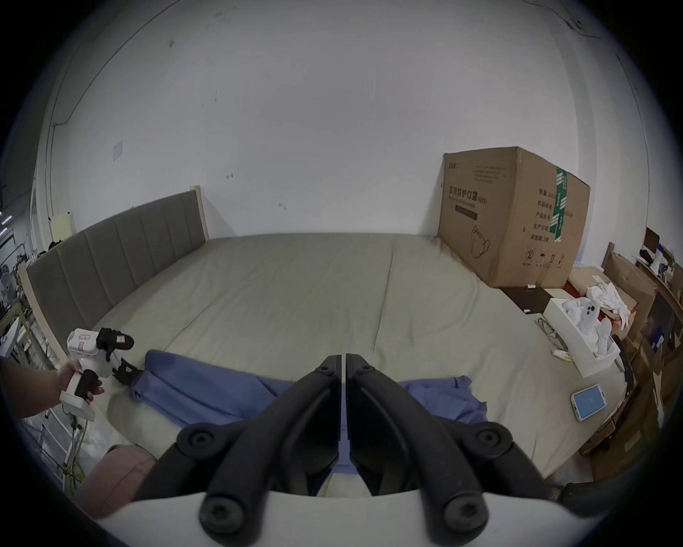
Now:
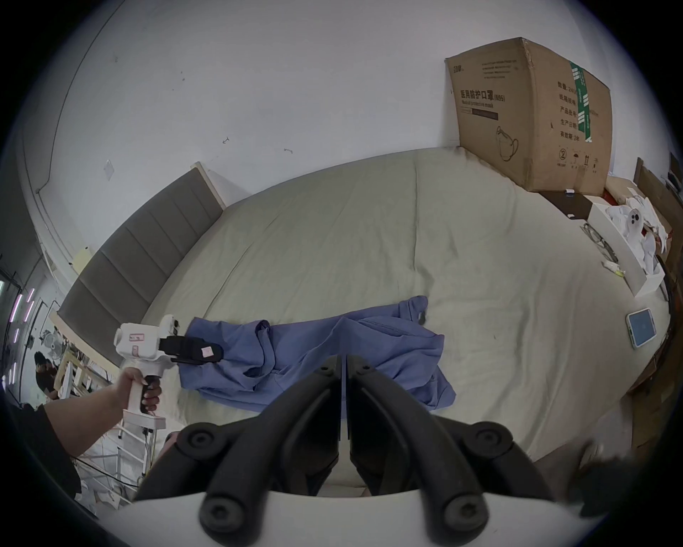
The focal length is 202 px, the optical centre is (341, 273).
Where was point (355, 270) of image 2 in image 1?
[321, 342]
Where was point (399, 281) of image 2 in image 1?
hidden
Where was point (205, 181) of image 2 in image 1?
[198, 207]
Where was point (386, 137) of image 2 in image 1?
[373, 217]
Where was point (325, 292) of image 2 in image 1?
[291, 357]
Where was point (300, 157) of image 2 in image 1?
[290, 216]
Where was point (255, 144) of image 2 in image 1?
[254, 189]
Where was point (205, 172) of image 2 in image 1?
[201, 198]
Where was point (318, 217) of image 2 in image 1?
[295, 282]
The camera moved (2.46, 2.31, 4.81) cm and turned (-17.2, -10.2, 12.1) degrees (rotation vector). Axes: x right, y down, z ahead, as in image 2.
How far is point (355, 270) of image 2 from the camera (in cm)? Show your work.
In image 1: (321, 342)
Lens distortion: small
With the camera's turn undone = (321, 342) rotated by (17.2, 10.2, -12.1) degrees = (365, 278)
Shift in x = 365 - 355 = 10 px
Pixels from centre = 365 - 341 = 24 px
Depth = (focal length * move right - pixels from centre * move ahead) / shift = (202 * 2.46 - 24 * 4.81) / 10 = (496.92 - 115.44) / 10 = 381.48 / 10 = 38.1 cm
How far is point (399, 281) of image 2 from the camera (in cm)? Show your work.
In image 1: hidden, so can't triangulate
Depth: about 34.0 cm
